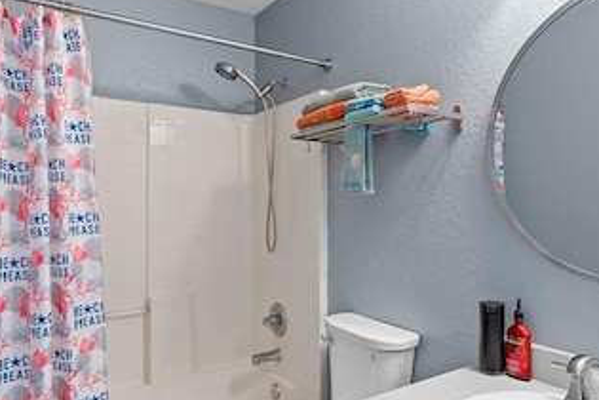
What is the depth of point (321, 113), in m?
1.710
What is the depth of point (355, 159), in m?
1.685
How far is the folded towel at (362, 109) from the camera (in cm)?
156.0
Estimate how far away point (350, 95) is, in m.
1.658
